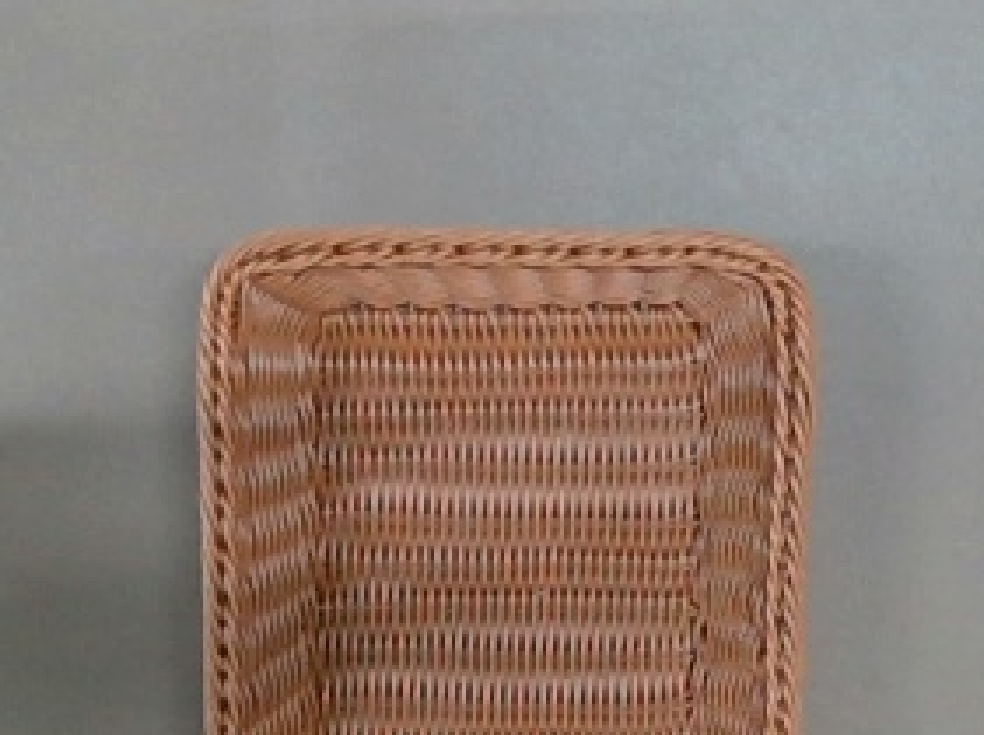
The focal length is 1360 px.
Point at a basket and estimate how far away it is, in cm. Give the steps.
Pixel: (506, 456)
Endpoints: (208, 633), (800, 633)
Apparent size = 800 − 208 = 592 px
Real size ≈ 24.2 cm
Depth = focal length × real size / apparent size = 1360 × 24.2 / 592 = 55.6 cm
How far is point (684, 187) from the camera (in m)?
0.59
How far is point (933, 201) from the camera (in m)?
0.59
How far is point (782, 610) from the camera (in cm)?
55.2
